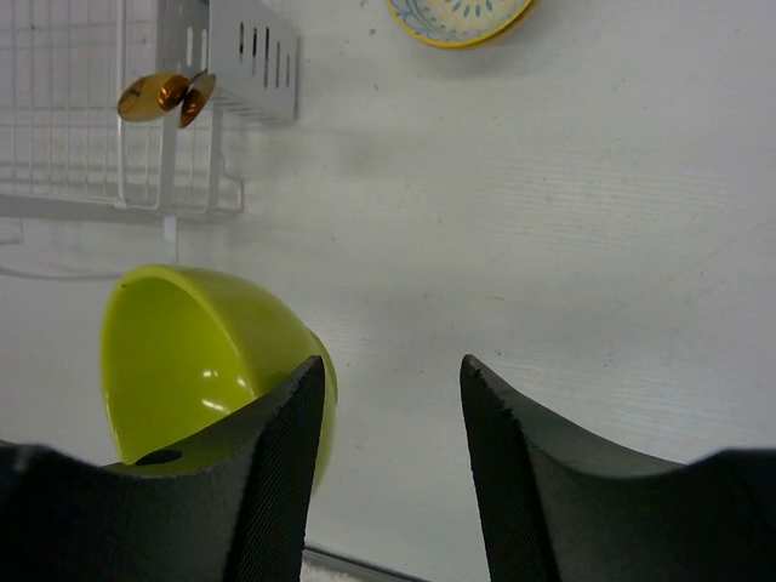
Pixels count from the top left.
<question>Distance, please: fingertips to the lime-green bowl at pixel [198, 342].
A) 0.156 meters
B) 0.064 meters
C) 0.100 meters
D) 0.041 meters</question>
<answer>C) 0.100 meters</answer>
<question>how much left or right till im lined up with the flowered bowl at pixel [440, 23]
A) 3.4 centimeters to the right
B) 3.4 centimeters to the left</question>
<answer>A) 3.4 centimeters to the right</answer>
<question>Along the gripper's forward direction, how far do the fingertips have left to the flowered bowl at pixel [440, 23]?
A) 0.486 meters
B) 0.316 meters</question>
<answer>B) 0.316 meters</answer>
